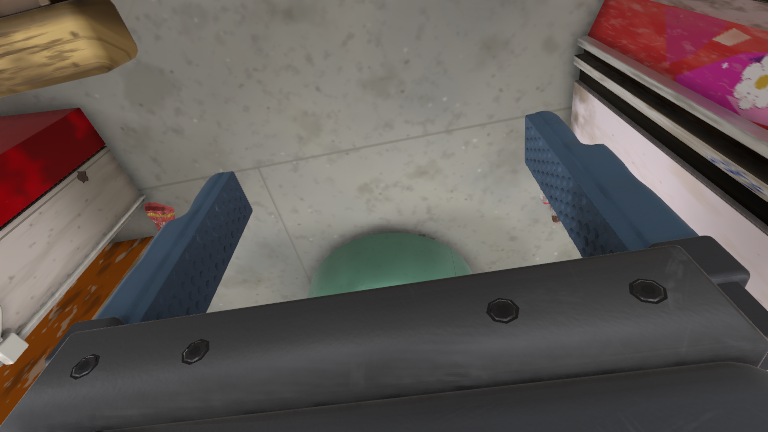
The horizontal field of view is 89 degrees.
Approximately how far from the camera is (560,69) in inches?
33.59

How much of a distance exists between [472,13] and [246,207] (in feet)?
2.577

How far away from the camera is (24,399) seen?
64 millimetres

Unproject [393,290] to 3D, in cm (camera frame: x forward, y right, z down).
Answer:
(6.7, 0.2, 1.3)

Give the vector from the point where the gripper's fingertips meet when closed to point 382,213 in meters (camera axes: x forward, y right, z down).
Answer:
(0.933, -0.002, 0.012)

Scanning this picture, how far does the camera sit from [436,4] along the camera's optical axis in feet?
2.549

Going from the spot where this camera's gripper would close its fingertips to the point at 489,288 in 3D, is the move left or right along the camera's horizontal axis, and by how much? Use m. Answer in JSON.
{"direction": "right", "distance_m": 0.019}

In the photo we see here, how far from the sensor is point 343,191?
1.040 metres

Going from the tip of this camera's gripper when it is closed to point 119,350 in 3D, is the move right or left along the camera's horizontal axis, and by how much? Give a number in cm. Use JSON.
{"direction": "left", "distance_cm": 4.4}

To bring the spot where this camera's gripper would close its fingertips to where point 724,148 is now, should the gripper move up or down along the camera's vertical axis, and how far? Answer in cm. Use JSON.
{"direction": "up", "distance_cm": 6.3}

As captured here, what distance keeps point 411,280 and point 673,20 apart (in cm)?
70.4

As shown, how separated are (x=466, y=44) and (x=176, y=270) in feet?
2.753

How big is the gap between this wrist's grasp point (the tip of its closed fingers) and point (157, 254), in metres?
0.080

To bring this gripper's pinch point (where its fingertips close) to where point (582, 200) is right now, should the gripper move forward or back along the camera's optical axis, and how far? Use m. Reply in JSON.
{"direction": "back", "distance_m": 0.053}

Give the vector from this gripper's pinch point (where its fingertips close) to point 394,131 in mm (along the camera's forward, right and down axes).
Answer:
(787, 28, -184)

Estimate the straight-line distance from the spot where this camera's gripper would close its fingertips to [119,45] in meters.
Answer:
0.115

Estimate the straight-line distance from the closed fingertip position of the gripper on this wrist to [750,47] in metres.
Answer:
0.571

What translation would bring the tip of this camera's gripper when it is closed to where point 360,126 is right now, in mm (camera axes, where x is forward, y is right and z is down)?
(779, -54, -195)

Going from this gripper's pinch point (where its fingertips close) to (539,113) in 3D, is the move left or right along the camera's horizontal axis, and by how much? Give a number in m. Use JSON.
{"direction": "right", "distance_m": 0.056}

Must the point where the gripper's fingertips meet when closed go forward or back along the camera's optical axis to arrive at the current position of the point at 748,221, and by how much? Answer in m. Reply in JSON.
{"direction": "forward", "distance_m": 0.303}
